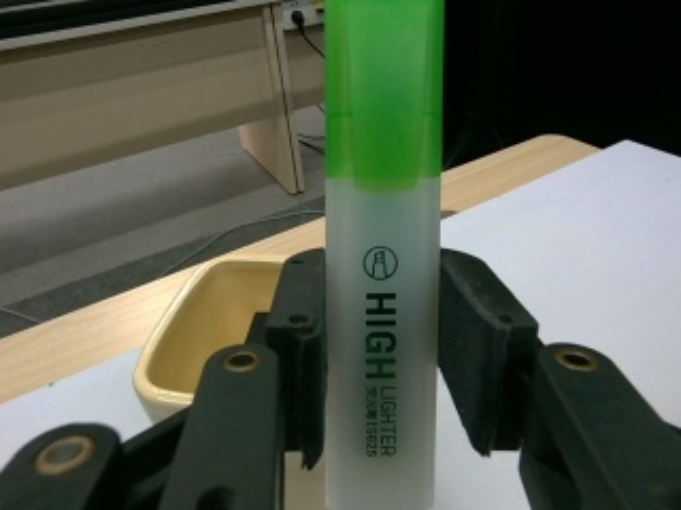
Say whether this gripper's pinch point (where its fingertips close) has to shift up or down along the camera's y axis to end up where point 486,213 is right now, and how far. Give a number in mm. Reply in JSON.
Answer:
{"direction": "up", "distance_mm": 47}

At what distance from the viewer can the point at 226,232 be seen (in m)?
1.747

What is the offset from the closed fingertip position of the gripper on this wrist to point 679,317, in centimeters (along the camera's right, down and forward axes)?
(23.0, 3.7, 20.9)

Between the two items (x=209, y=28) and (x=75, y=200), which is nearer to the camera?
(x=209, y=28)

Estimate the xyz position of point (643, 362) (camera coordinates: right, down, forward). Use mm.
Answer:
(196, 70, 296)

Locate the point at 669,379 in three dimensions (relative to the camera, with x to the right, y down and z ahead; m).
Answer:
(0.205, 0.077, 0.284)

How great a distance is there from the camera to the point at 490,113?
1.363 m

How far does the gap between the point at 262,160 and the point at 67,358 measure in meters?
1.825

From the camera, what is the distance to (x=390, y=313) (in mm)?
89

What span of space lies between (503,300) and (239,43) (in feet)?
5.389

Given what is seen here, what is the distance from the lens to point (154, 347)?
17.3 centimetres

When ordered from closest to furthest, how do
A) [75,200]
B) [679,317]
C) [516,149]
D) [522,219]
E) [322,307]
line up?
1. [322,307]
2. [679,317]
3. [522,219]
4. [516,149]
5. [75,200]

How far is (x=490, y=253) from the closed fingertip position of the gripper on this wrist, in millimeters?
305

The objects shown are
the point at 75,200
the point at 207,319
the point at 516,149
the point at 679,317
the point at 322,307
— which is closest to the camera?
the point at 322,307

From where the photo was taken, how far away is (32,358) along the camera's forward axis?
357 millimetres

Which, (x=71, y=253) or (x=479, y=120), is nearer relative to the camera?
(x=479, y=120)

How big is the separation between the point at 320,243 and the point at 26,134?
4.203 feet

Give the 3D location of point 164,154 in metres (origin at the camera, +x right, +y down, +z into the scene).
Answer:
(-0.887, -0.512, 2.337)

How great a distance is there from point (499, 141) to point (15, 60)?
1.384 meters

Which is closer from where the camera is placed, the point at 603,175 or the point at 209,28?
the point at 603,175

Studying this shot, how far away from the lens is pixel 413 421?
9.4 cm

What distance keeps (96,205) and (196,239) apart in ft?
1.924

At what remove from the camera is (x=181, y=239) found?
1.730 metres

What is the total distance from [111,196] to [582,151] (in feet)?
6.426

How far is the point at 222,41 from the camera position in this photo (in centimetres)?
148.8

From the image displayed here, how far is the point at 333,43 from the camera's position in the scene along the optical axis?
0.083m

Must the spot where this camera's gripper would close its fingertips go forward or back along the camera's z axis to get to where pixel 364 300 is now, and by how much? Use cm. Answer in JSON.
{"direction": "back", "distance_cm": 2.4}
